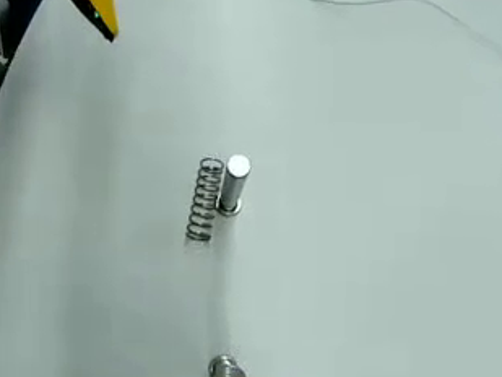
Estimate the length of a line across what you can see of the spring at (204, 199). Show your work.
True size ≈ 5.6 cm
Edge pixels: (197, 239), (213, 157)
Apparent size = √((213 − 197)² + (239 − 157)²) = 84 px
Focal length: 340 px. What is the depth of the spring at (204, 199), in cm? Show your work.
Distance = focal length × true size / apparent size = 340 × 5.6 / 84 = 22.7 cm
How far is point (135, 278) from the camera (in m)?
0.202
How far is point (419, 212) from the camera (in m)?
0.235
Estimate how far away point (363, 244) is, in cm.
22.3
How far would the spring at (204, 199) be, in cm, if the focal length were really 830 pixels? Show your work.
Distance = focal length × true size / apparent size = 830 × 5.6 / 84 = 55.3 cm
